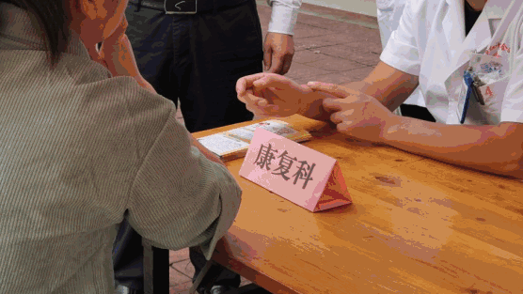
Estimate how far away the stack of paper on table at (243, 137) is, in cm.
202.7
